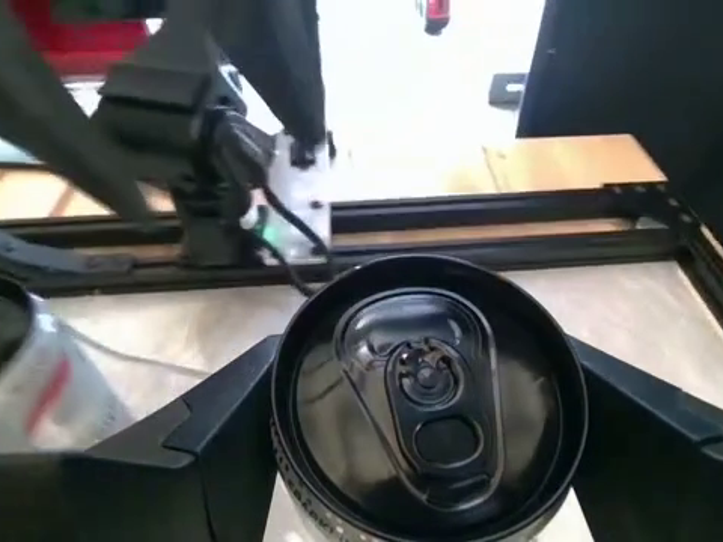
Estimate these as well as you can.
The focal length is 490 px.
the spot at pixel [577, 74] behind the soda can at pixel [428, 395] (depth): 46.1 cm
the soda can at pixel [428, 395]–the spot at pixel [645, 304] distance: 34.2 cm
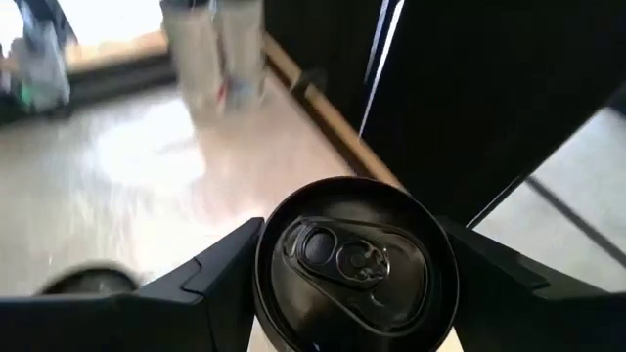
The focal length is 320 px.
the spot at pixel [603, 143] behind the spot at pixel [231, 320] (depth): 190.6 cm
the can at pixel [358, 264]–the spot at pixel [48, 111] distance: 53.1 cm
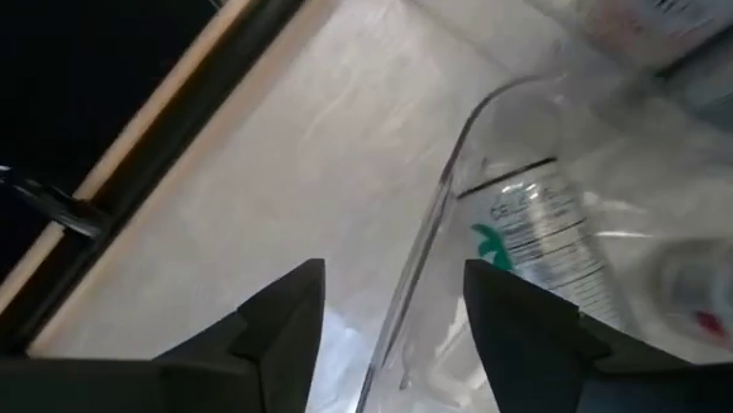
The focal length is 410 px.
the spot at pixel [75, 241] behind the spot at pixel [475, 267] (depth): 15.7 cm
the spot at pixel [623, 260]–the spot at pixel [463, 261] distance: 8.7 cm
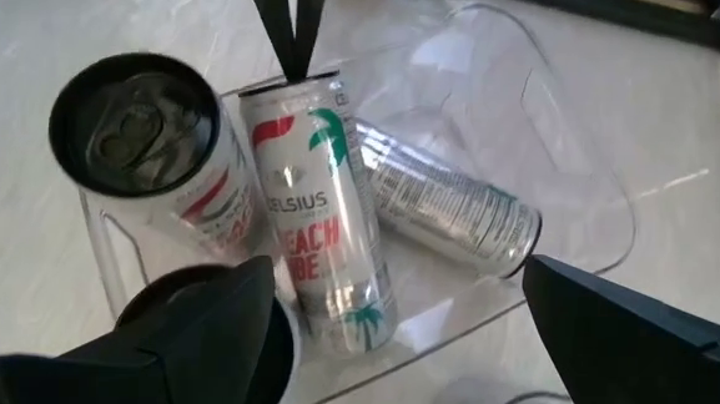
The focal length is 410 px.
the spot at pixel [115, 10] behind the peach-labelled can at pixel [315, 232] (depth): 11.2 cm
the peach-labelled can at pixel [315, 232]–the spot at pixel [666, 231] distance: 31.6 cm
